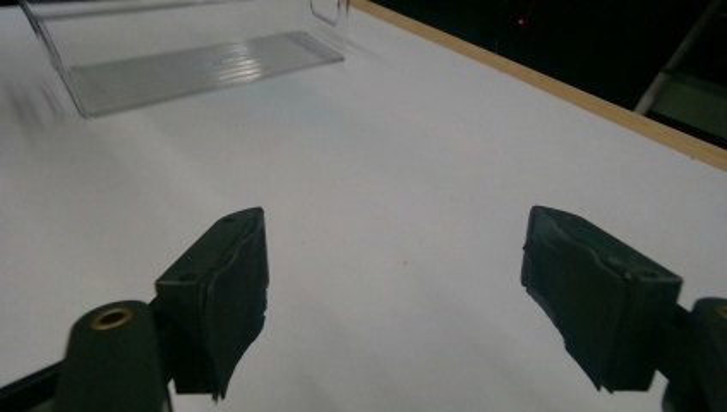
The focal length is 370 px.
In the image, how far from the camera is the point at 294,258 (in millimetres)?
207

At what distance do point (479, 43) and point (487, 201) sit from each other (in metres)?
1.511

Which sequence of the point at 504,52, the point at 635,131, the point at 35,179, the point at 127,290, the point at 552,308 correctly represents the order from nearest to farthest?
the point at 552,308 → the point at 127,290 → the point at 35,179 → the point at 635,131 → the point at 504,52

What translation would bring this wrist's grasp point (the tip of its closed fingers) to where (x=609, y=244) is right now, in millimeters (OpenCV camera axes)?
(41, 1, -37)

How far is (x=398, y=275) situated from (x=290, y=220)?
0.074 meters

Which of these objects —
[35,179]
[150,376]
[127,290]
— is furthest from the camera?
[35,179]

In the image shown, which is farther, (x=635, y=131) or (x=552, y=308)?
(x=635, y=131)

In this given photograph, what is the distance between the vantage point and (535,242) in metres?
0.091

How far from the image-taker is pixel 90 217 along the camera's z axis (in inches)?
8.53

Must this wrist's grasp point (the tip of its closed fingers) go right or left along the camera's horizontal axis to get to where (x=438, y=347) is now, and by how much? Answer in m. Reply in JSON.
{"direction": "right", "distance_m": 0.027}

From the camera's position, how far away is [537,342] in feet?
0.600

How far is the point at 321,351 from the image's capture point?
0.171 metres

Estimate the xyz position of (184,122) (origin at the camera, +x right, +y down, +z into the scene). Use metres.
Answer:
(-0.141, -0.066, 0.293)

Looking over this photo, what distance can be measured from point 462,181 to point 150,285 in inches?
8.13

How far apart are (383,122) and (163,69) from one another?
0.220 metres

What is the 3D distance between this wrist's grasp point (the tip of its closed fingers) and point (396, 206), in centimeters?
13.4

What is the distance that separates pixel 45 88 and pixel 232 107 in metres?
0.157

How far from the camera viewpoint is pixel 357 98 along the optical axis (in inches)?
13.70

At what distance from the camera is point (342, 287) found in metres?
0.197

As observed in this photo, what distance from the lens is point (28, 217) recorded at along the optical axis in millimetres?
213

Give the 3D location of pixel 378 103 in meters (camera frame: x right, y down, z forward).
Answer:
(0.014, -0.094, 0.344)

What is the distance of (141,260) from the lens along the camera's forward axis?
19.9cm

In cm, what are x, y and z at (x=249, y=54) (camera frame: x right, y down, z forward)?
(-12.1, -16.1, 39.5)

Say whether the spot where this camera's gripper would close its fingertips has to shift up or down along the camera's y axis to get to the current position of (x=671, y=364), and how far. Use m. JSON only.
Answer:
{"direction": "down", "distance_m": 0.021}

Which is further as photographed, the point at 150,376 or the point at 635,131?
the point at 635,131

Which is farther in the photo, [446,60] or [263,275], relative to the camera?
[446,60]

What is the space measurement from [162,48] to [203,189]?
0.238 metres
